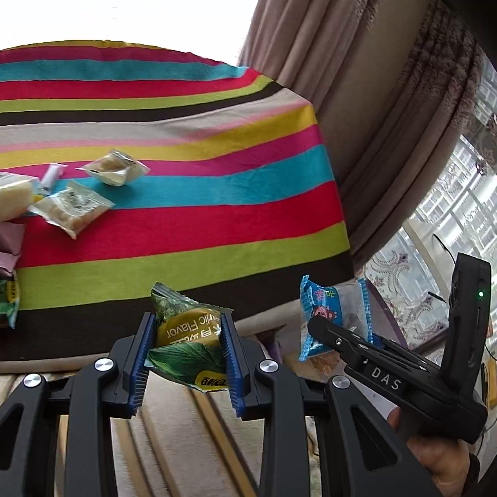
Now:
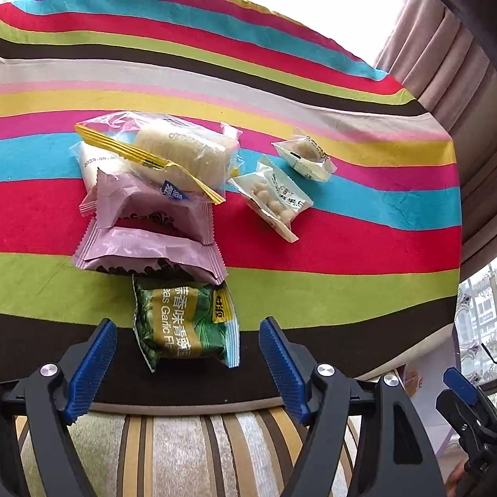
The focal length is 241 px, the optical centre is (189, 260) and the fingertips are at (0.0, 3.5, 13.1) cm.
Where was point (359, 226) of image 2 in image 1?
[178, 212]
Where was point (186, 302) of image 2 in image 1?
out of view
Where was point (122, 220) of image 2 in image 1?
out of view
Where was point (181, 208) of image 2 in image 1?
out of view
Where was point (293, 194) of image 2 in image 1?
[94, 202]
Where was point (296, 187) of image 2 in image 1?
[98, 197]
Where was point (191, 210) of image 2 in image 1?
[0, 233]
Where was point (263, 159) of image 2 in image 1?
[70, 183]
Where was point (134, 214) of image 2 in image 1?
out of view
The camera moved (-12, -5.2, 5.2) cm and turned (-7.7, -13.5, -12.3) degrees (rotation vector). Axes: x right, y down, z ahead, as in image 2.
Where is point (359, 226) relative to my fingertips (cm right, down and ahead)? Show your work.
In image 1: (178, 212)
Lens distortion: too large to triangulate
Depth ≈ 21.8 cm
Right of the camera ≈ 18.9 cm
Down from the camera ≈ -3.8 cm
Offset = (right, down, depth) - fingertips = (18.9, -3.8, 21.8) - (0.0, 3.5, 13.1) = (18.9, -7.3, 8.7) cm
Between the fingers? no
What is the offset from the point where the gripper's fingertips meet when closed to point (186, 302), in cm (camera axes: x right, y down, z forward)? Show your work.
In image 1: out of view, so can't triangulate
Depth ≈ 12.6 cm
Right of the camera = (x - centre x) × depth / focal length = (186 - 189) × 12.6 / 241 = -0.2 cm
Down from the camera = (y - centre y) × depth / focal length = (302 - 260) × 12.6 / 241 = 2.2 cm
Offset = (right, down, depth) - fingertips = (-0.2, 2.2, 12.6) - (0.0, 3.5, 13.1) = (-0.2, -1.3, -0.5) cm
Between the fingers? maybe
